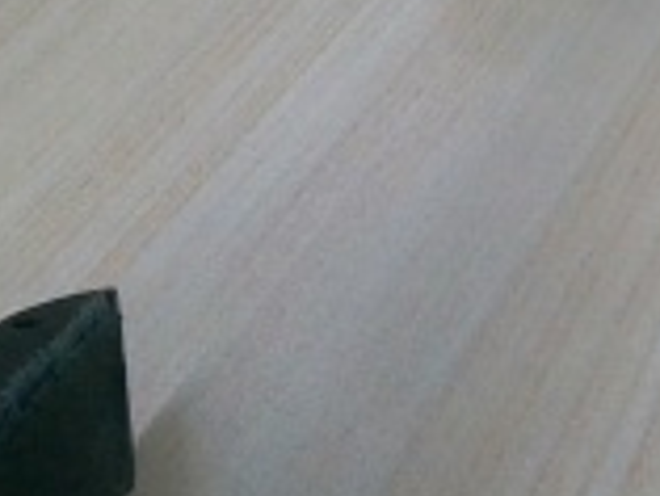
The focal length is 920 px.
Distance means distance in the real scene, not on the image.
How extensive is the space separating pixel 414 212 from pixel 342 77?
25 mm

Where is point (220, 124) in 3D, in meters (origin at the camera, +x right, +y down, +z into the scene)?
(-0.015, -0.017, 0.129)

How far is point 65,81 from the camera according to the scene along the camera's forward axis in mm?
135

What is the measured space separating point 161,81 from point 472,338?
2.32 inches

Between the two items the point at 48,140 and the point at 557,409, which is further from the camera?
the point at 48,140

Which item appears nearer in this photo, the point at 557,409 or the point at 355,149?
the point at 557,409

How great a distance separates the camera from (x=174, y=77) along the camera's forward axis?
13.4 centimetres

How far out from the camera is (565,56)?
13.1 cm

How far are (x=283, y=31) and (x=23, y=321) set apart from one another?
0.228 feet

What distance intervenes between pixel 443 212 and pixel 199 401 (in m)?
0.04

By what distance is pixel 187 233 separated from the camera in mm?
121

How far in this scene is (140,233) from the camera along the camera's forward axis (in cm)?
12.1

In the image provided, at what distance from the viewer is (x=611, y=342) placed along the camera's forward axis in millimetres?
108

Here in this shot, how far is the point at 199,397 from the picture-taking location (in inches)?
4.30

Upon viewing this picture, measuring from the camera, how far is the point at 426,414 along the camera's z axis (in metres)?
0.11

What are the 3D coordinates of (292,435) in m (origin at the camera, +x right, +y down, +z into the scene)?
(-0.004, 0.022, 0.106)

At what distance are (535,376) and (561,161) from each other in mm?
32

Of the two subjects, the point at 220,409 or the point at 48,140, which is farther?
the point at 48,140

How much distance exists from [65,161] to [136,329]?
2.9cm

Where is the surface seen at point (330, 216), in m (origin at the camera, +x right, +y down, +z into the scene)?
(0.000, -0.004, 0.120)

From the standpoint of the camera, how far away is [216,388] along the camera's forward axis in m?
0.11
